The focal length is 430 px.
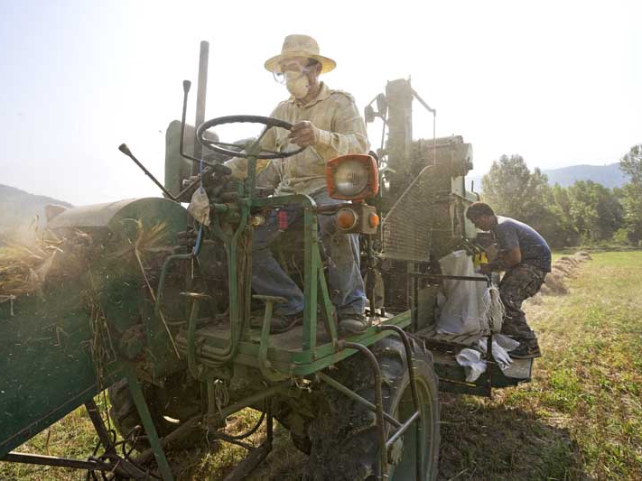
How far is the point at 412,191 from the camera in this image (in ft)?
13.0

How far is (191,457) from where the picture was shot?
3388 mm

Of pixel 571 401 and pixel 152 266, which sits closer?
pixel 152 266

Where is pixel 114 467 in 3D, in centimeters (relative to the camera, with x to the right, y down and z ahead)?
(-108, 119, 221)

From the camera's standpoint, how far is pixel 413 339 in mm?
2757

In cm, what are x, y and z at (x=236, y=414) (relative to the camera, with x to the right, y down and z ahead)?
(-84, 172, 420)

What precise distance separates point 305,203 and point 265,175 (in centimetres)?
141

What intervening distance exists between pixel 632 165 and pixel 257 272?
6649 cm

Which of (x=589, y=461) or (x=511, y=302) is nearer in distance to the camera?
(x=589, y=461)

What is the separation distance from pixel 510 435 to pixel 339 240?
110 inches

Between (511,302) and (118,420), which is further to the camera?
(511,302)

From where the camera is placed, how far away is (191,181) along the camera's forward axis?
2426mm

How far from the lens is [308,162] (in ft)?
8.97

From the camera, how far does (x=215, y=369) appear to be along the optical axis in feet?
6.74

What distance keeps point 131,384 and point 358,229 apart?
142cm

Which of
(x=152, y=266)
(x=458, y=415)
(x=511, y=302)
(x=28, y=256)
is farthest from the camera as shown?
(x=511, y=302)

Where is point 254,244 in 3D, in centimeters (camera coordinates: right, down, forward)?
(-39, 2, 250)

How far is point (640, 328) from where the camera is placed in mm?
7375

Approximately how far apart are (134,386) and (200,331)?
0.45 m

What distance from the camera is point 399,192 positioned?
468 centimetres

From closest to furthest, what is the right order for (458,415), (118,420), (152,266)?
1. (152,266)
2. (118,420)
3. (458,415)

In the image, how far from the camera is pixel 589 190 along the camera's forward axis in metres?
57.0

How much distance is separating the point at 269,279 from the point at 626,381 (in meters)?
4.68
